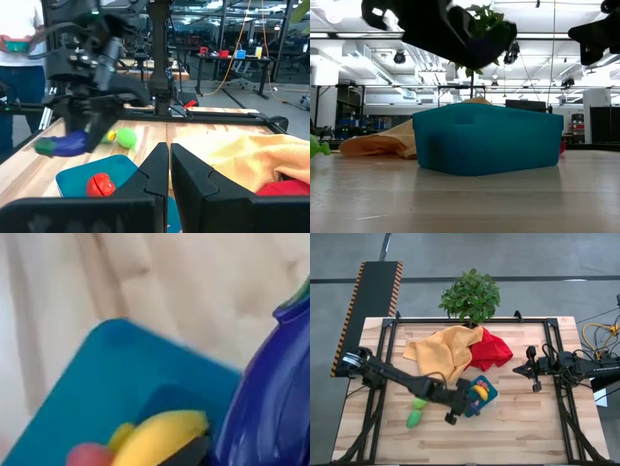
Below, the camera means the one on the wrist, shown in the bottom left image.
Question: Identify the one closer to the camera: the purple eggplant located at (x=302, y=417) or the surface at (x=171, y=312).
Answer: the purple eggplant located at (x=302, y=417)

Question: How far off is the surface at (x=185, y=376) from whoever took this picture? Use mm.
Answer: 261 millimetres

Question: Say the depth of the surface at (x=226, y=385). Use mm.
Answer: 241 millimetres

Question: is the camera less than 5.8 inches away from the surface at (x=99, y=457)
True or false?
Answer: false

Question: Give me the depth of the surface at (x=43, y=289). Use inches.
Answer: 16.1 inches

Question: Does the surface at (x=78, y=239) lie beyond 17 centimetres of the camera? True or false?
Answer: true

